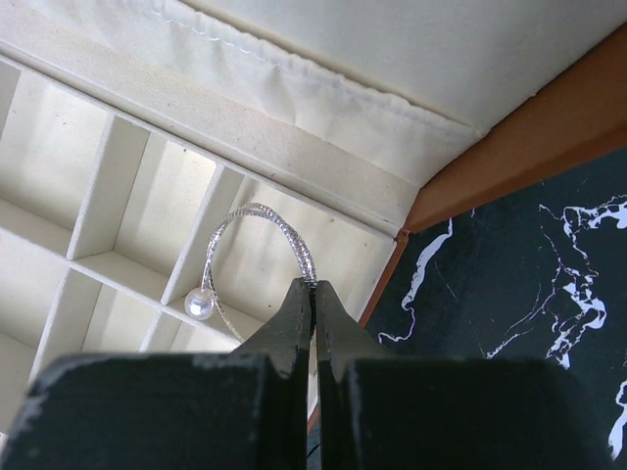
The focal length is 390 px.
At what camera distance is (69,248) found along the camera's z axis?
7.45 inches

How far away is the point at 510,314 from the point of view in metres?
0.21

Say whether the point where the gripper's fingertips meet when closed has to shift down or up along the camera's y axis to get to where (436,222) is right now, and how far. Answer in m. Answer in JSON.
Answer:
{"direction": "up", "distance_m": 0.025}

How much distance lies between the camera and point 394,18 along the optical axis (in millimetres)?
73

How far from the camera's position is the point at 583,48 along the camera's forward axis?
2.40 inches

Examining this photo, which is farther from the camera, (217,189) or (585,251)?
(585,251)

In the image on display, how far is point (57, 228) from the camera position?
218mm

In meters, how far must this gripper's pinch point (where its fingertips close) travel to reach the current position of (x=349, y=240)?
0.07

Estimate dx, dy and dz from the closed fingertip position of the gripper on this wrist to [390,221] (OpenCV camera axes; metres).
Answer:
(0.031, -0.026, 0.004)

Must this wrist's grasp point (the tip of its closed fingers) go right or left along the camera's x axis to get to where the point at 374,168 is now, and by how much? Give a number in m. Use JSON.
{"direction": "right", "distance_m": 0.024}

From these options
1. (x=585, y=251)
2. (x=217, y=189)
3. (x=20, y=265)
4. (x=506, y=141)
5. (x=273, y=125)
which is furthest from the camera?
(x=20, y=265)

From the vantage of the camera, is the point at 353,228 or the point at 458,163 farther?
the point at 353,228

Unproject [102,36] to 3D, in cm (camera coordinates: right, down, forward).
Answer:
(-7.9, -7.5, 14.0)

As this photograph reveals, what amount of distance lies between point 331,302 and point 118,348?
0.18 metres

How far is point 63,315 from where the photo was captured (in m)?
0.20

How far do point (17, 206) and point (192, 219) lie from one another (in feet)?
0.35

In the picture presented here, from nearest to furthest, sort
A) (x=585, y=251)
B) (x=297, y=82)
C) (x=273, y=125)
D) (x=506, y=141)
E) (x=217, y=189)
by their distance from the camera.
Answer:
1. (x=506, y=141)
2. (x=297, y=82)
3. (x=273, y=125)
4. (x=217, y=189)
5. (x=585, y=251)

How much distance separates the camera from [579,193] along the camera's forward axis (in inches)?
7.97

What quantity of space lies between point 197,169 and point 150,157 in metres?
0.03

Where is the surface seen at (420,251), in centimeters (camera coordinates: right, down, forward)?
(5.8, 0.7, 21.4)

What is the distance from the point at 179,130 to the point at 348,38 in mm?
93

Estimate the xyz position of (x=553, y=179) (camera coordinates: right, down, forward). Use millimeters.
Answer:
(126, -32, 203)

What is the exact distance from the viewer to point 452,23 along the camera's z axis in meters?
0.07

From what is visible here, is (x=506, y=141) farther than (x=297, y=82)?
No

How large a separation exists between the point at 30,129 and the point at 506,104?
24.6 centimetres

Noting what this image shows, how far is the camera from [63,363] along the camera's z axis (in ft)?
0.11
